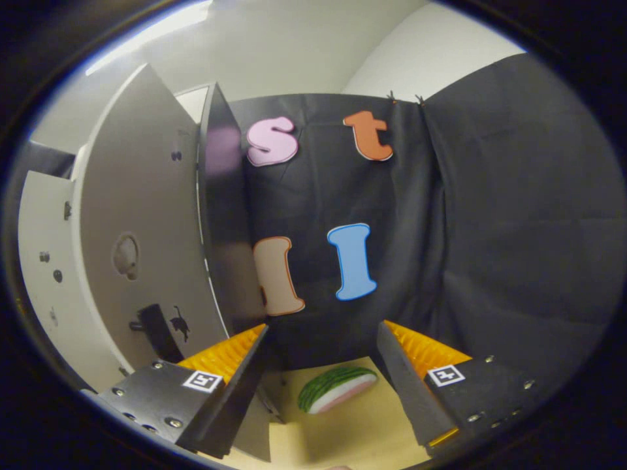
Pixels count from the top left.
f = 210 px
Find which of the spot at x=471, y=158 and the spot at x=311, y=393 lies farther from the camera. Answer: the spot at x=471, y=158
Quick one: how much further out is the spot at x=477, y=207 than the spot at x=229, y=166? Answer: 117 millimeters
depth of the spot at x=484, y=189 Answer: 575 millimeters
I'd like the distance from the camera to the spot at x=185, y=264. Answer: 271 millimeters
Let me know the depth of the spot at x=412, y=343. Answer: 104 millimeters
